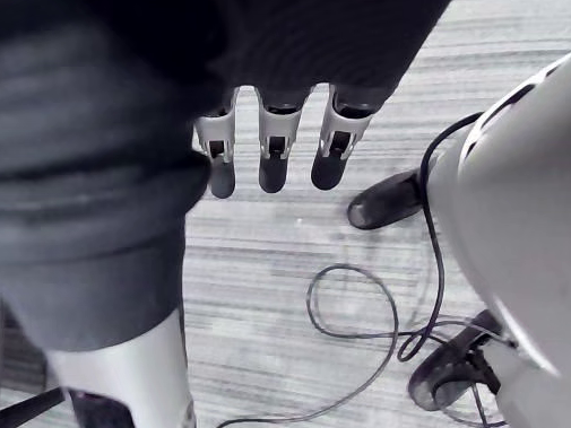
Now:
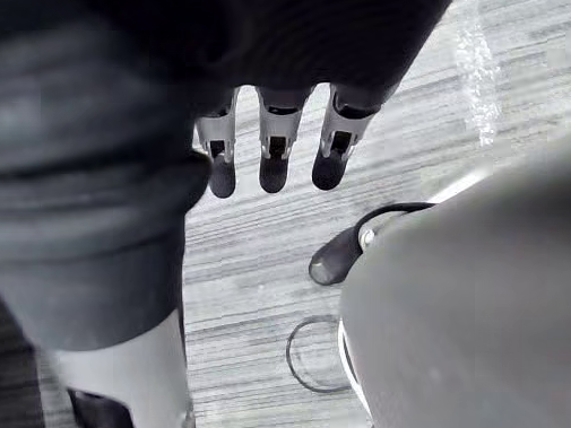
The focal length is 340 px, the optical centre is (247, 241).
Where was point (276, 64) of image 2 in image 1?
on the gripper
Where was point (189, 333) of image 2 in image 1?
[216, 249]
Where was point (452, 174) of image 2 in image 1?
hidden
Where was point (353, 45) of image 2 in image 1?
on the gripper
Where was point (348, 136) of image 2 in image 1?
on the gripper
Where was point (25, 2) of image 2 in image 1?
on the gripper
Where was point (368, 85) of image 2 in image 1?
on the gripper
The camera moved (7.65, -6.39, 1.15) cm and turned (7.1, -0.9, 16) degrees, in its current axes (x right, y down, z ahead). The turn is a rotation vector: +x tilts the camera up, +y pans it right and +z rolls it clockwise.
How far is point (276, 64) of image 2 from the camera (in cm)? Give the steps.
Match in image 1: it moves with the camera, so can't triangulate
Depth: about 7.0 cm
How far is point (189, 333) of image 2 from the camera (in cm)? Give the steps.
Match in image 1: (216, 249)
Lens distortion: small
With the camera's turn undone = (216, 249) rotated by (-7.1, 0.9, -16) degrees = (230, 299)
Shift in x = 230 - 189 = 41 px
Pixels from centre = 230 - 247 = -17 px
Depth = (focal length * move right - pixels from centre * move ahead) / shift = (340 * 7.65 - (-17) * 1.15) / 41 = (2601 - (-19.55)) / 41 = 2620.55 / 41 = 63.9 cm
